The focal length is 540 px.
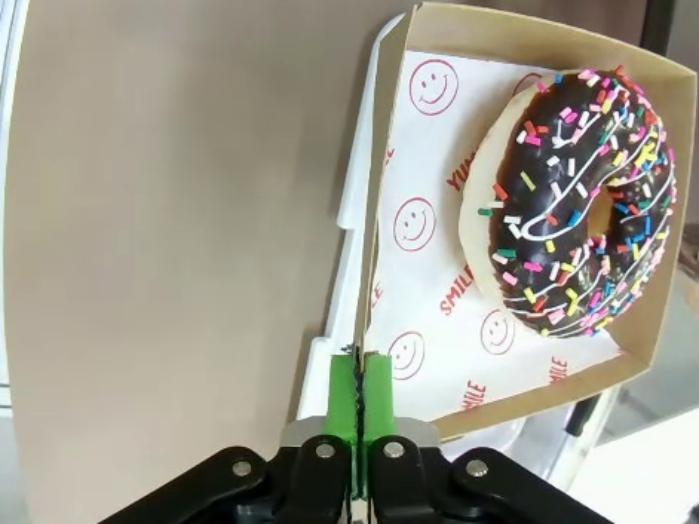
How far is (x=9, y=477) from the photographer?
4.433ft

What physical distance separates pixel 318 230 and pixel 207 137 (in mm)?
121

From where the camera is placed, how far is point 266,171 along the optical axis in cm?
40.2

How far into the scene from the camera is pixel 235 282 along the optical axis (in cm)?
42.5

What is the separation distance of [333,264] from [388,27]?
0.201 metres

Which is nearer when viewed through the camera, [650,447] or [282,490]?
[282,490]

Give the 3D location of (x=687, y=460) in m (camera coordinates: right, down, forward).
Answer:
(0.899, 0.539, 1.164)

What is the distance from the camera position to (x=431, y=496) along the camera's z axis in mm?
101

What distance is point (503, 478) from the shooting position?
0.098 m

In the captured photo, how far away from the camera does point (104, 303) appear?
1.260 feet

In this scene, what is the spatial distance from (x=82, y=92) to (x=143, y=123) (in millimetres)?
50

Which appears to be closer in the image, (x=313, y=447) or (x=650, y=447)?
(x=313, y=447)

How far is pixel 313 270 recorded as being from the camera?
0.452 m

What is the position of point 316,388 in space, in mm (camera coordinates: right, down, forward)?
(-29, 114, 475)

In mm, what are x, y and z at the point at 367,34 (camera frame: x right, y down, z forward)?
(14, -177, 393)

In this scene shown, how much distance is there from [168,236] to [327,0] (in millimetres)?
215

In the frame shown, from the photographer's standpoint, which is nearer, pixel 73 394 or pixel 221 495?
pixel 221 495

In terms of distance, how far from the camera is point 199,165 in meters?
0.379

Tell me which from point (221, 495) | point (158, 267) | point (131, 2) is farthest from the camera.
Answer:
point (158, 267)

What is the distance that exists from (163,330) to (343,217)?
0.171m

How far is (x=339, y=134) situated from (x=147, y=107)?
15.0cm

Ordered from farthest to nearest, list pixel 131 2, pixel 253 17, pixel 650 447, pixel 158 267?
pixel 650 447 > pixel 158 267 > pixel 253 17 > pixel 131 2

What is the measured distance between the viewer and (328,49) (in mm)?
386
